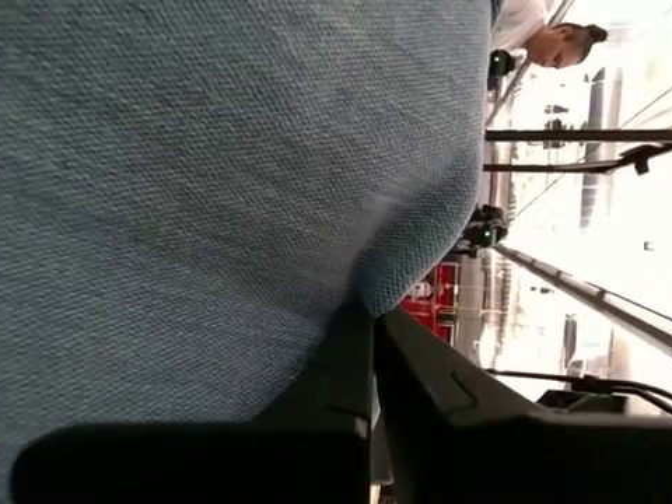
I need the actual distance from pixel x=226, y=49 to pixel x=209, y=122, not the on-screen one. Answer in mm. Roughly is fine.

approx. 13 mm

Guess how far pixel x=142, y=356 is from the lens. Answer in mm. Roughly is fine.

approx. 97 mm

How far is the denim at pixel x=151, y=167 from where the picture was taken? Answer in mm. Roughly is fine.

approx. 85 mm

I want to know how far pixel x=209, y=122 is from the camera. Answer in mm. Roughly is fine.

approx. 85 mm

Pixel x=220, y=147 and pixel x=312, y=394: which of them is farther from the lens?

pixel x=220, y=147

